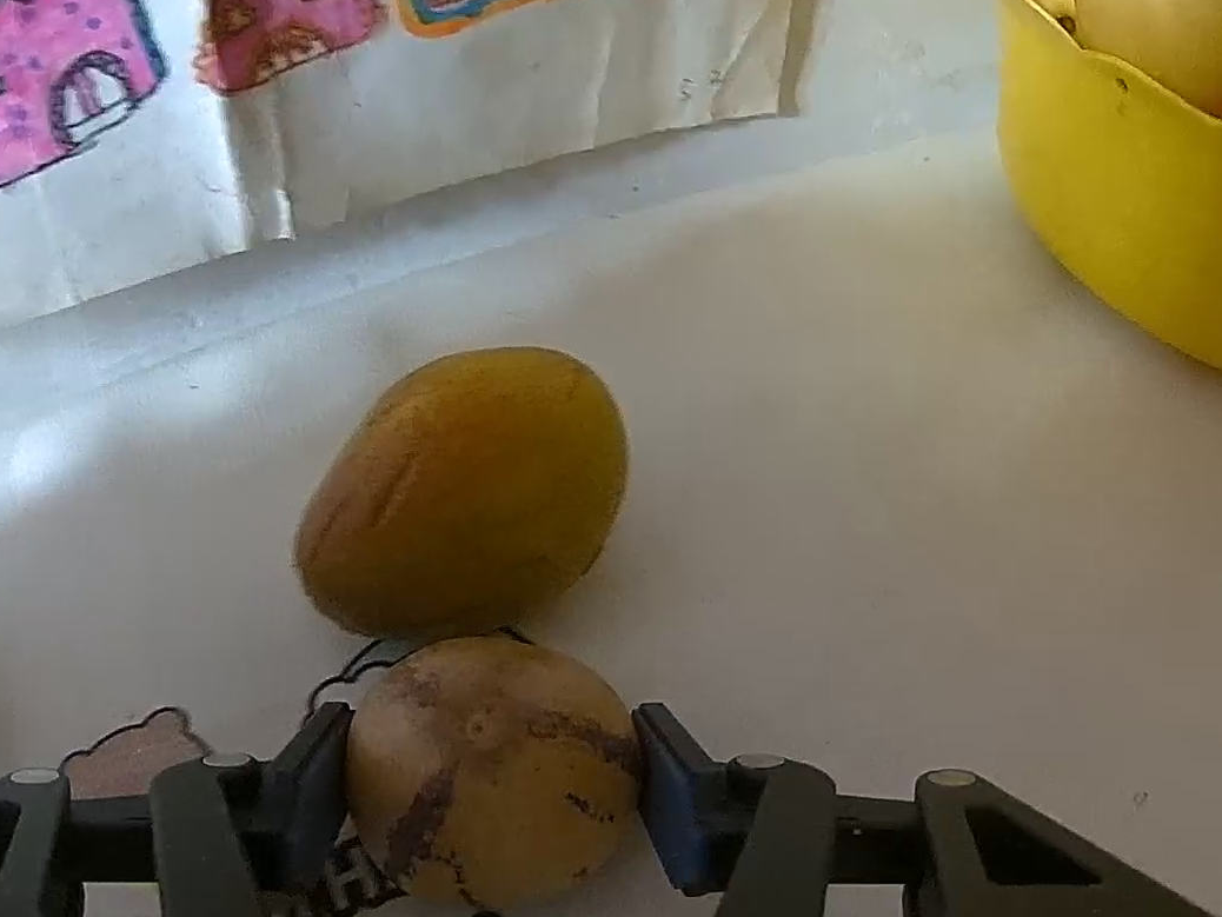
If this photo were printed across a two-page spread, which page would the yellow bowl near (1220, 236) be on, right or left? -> right
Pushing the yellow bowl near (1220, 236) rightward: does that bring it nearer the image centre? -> no
